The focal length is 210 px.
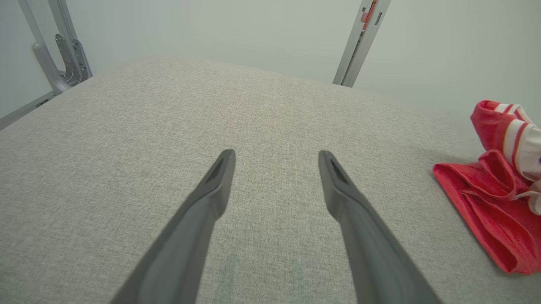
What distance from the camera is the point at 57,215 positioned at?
155 millimetres

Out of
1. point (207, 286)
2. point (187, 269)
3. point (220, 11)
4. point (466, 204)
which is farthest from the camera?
point (220, 11)

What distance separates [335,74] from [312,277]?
2.308 ft

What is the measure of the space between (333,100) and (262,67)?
0.448m

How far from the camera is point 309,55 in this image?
0.697 meters

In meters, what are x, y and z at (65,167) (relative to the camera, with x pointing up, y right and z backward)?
(-0.022, -0.194, -0.186)

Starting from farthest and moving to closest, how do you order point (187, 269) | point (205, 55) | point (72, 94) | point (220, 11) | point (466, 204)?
point (205, 55) > point (220, 11) > point (72, 94) > point (466, 204) > point (187, 269)

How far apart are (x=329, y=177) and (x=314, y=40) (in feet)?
2.267

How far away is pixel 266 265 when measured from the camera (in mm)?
156

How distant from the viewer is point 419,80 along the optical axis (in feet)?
2.321

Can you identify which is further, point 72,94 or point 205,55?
point 205,55

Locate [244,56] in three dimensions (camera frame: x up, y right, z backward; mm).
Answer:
(310, -88, -721)

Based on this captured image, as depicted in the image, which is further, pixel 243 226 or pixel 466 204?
pixel 466 204

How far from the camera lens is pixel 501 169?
0.666 feet

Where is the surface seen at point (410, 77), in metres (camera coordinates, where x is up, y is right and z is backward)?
(0.233, 0.489, -0.706)

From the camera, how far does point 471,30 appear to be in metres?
0.595

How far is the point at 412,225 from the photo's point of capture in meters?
0.195

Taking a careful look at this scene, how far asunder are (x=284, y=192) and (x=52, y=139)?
0.827 feet

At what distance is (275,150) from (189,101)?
145mm

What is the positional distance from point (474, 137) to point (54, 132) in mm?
615

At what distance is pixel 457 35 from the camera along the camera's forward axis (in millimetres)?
608

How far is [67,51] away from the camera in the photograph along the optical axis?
2.440ft
